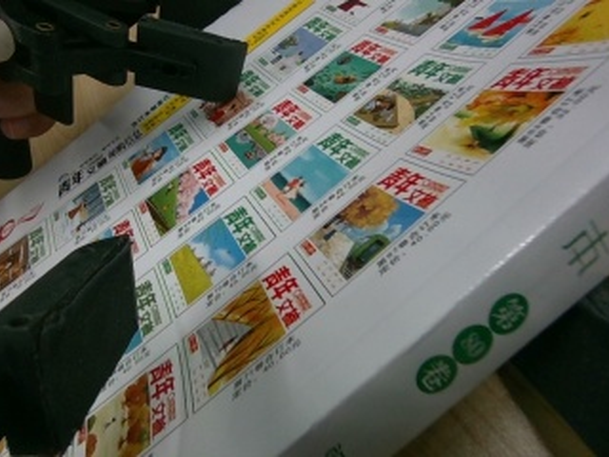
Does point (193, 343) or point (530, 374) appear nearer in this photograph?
point (530, 374)

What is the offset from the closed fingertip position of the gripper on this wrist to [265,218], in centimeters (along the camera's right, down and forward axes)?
(-1.2, -1.0, 0.9)

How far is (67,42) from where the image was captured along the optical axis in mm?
133

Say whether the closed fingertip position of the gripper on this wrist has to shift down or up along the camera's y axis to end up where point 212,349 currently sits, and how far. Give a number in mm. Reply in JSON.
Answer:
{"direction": "down", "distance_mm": 24}

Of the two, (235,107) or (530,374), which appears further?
(235,107)

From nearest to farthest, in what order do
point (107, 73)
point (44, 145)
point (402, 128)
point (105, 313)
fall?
1. point (105, 313)
2. point (402, 128)
3. point (107, 73)
4. point (44, 145)

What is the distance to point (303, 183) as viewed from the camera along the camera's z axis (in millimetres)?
123

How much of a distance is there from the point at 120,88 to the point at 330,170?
176 mm

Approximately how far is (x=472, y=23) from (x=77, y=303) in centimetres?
13.6

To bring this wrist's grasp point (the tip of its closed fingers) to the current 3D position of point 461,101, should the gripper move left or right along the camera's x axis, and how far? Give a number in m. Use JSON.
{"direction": "right", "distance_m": 0.042}

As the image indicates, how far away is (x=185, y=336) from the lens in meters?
0.108

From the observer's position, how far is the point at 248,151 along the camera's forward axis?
0.143 m

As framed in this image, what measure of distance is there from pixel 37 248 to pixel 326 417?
0.485ft

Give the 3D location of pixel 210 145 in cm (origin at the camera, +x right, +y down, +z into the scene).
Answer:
(-3.6, -3.1, 15.4)

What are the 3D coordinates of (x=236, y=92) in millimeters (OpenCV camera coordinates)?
(-27, -55, 165)

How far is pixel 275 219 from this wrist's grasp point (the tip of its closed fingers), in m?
0.014

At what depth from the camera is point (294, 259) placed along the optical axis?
0.107 metres

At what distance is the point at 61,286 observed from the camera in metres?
0.066

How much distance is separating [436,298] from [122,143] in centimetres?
15.9

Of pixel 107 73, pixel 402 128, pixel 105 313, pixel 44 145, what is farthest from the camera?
pixel 44 145

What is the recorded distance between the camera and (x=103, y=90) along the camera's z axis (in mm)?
246

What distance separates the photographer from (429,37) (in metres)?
0.138

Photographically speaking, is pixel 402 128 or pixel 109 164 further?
pixel 109 164

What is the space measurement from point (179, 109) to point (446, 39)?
10.9 centimetres

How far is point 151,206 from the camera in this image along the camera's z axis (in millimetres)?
148

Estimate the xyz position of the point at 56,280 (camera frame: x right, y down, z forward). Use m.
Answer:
(-0.043, 0.009, 0.068)
